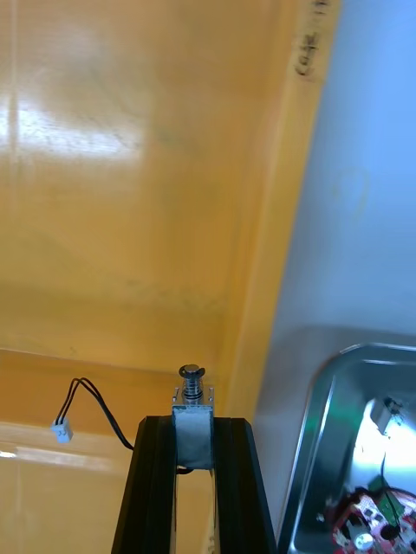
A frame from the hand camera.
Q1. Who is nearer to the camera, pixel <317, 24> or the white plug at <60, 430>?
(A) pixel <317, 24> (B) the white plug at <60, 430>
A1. A

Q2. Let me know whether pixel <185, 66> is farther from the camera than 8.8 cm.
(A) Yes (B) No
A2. A

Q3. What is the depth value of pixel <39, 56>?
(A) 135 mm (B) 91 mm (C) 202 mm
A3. C

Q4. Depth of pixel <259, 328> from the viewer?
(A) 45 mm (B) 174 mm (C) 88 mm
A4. B

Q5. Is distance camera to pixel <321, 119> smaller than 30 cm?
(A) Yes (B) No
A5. A

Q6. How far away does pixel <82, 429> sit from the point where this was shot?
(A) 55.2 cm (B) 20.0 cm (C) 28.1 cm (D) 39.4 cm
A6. B

